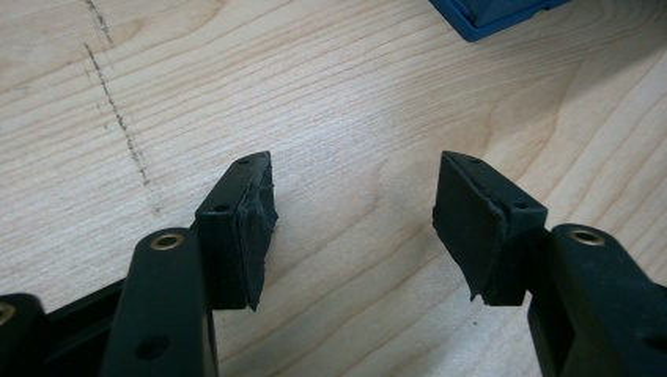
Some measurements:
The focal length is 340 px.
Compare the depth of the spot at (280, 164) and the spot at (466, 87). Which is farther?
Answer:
The spot at (466, 87)
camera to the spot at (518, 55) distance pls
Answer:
Roughly 0.147 m
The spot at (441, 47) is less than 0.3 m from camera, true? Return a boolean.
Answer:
True
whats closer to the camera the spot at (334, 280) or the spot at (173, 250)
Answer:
The spot at (173, 250)
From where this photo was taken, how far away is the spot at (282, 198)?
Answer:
Roughly 0.111 m
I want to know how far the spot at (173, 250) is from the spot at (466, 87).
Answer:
Roughly 0.123 m
